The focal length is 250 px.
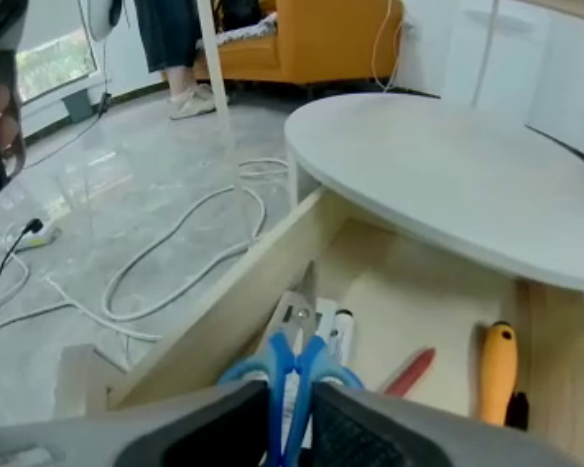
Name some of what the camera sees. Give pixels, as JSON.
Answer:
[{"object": "scissors", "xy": [262, 370]}]

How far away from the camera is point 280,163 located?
2.140 feet

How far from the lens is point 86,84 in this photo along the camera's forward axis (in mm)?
1952

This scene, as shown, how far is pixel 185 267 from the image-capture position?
0.381 meters

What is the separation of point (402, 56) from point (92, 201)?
1.435 metres

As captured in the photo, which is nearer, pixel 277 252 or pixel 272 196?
pixel 277 252

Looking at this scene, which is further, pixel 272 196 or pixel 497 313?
pixel 272 196

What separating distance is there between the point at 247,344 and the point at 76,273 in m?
0.426

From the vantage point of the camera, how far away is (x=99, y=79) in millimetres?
2019

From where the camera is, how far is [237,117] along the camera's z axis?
3.523ft

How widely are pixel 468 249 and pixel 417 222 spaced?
0.031 metres

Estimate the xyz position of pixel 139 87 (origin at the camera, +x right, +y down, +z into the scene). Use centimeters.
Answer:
(-169.3, -166.0, 233.7)

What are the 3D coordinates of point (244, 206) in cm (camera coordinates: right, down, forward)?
(-6.8, -3.9, 35.1)

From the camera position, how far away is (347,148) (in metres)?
0.208

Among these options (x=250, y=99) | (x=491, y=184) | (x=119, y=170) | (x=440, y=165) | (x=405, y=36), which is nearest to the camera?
(x=491, y=184)

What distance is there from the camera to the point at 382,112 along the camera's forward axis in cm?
31.4

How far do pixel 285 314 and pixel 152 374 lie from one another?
10.6 cm

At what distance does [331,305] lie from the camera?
0.191 meters
